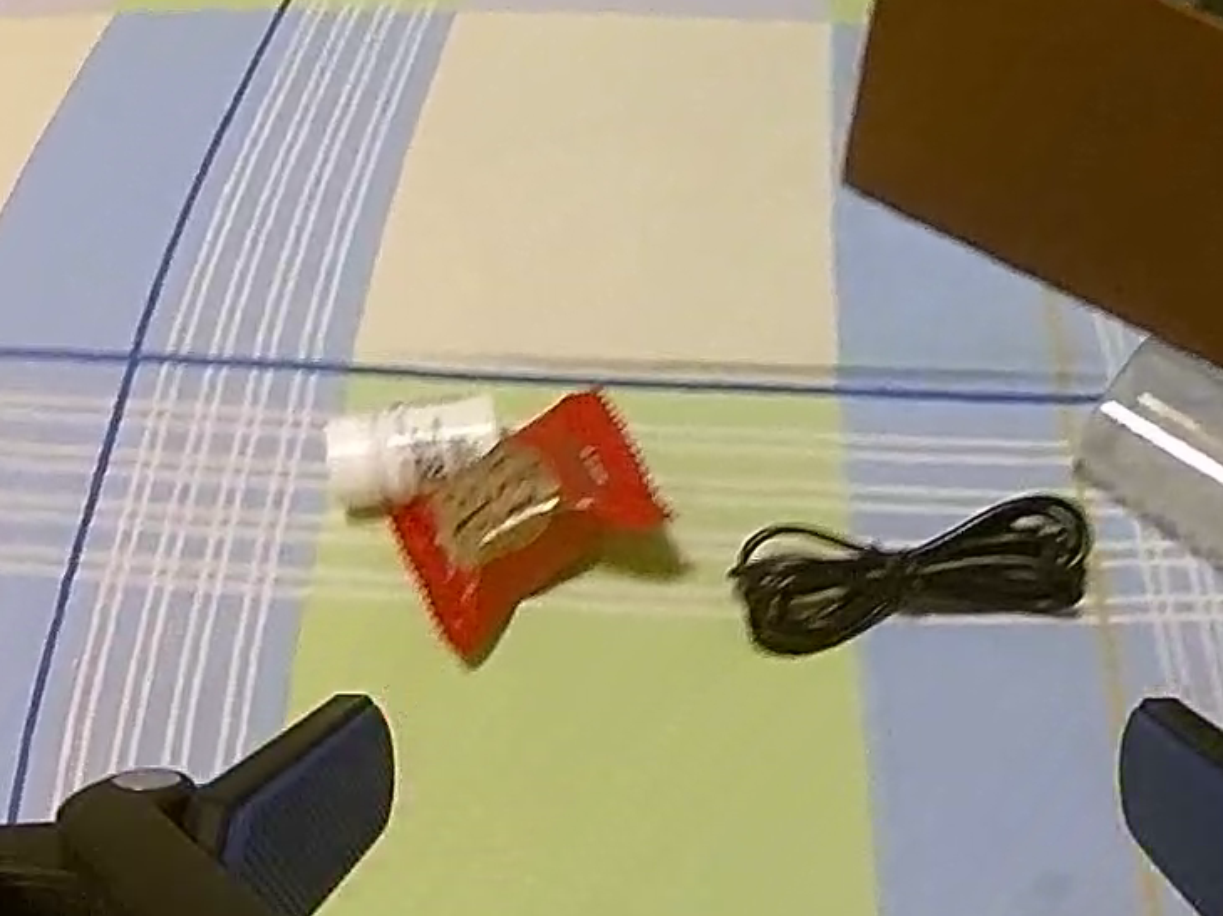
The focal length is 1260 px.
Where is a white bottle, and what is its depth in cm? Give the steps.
Position in the image: (386, 452)
Endpoints: (329, 468), (501, 434)
Size in pixels = sqrt((501 - 329)**2 + (468 - 434)**2) = 175 px
True size ~ 4.8 cm
Distance = focal length * true size / size in pixels = 1260 * 4.8 / 175 = 34.6 cm
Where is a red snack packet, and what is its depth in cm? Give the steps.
Position in the image: (525, 513)
Endpoints: (423, 593), (635, 454)
Size in pixels = sqrt((635 - 423)**2 + (593 - 454)**2) = 254 px
True size ~ 6.6 cm
Distance = focal length * true size / size in pixels = 1260 * 6.6 / 254 = 32.7 cm
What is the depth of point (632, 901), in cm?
27.7
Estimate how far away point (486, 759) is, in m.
0.295
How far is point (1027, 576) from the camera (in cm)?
32.6
